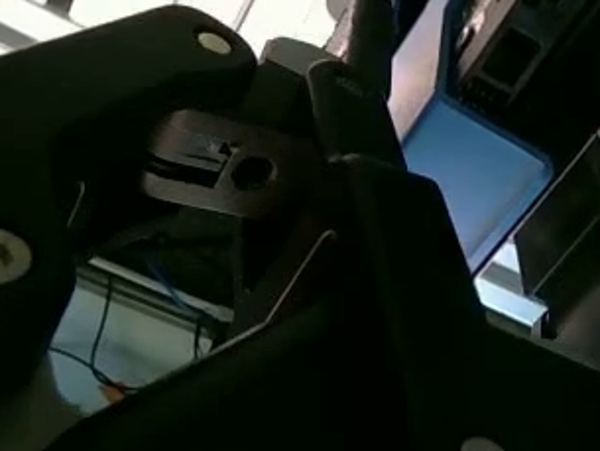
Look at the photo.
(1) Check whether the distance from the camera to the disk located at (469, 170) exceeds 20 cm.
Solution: no
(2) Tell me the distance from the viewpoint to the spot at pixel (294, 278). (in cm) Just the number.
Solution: 9.9
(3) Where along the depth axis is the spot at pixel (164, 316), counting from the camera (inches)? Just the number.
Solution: 53.6
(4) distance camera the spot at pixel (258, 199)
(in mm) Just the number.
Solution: 109
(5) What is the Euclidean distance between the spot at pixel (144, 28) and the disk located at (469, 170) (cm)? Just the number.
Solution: 5.1
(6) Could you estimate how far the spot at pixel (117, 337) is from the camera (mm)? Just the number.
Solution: 1402
